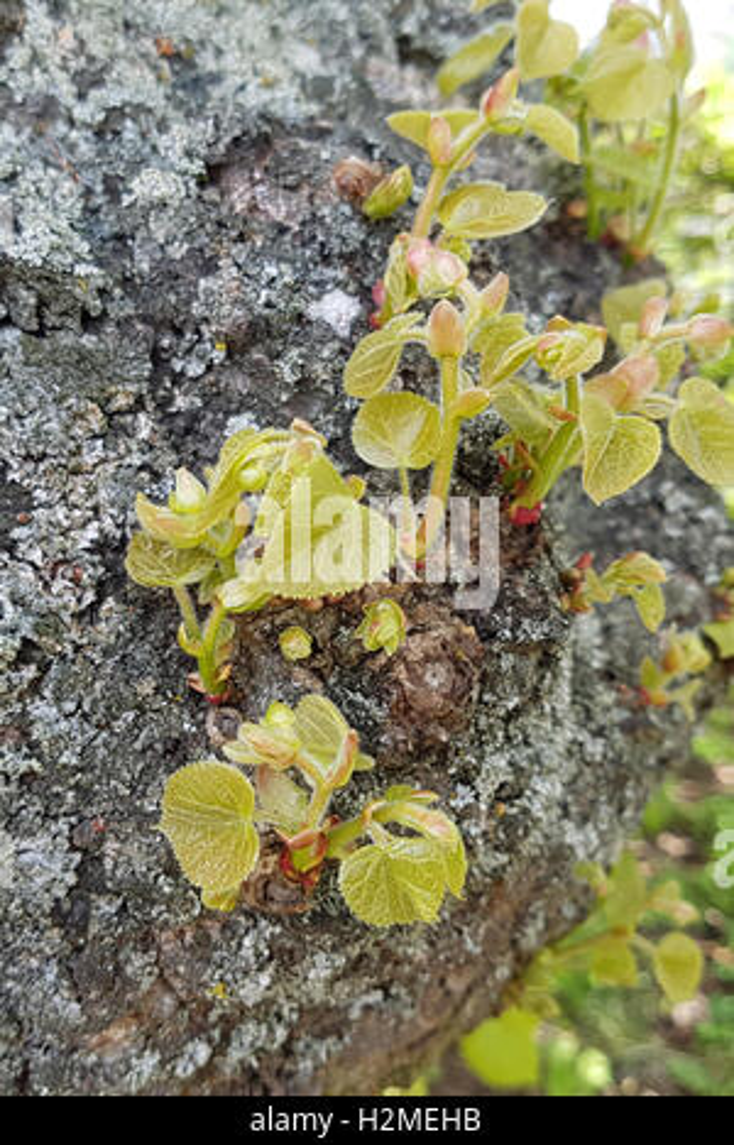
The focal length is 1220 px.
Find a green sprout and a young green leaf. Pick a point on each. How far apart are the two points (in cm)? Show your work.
Green sprout: at (309, 820), depth ≈ 28.5 cm
Young green leaf: at (211, 825), depth ≈ 28.0 cm
Difference across the image ≈ 2.2 cm
Depth difference = 28.5 - 28.0 = 0.5 cm
Total distance = √(difference across the image² + depth difference²) = √(2.2² + 0.5²) = 2.3 cm
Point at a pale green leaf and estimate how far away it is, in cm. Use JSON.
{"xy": [319, 544], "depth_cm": 26.8}
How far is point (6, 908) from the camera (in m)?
0.30
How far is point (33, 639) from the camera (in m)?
0.31
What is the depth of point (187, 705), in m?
0.32
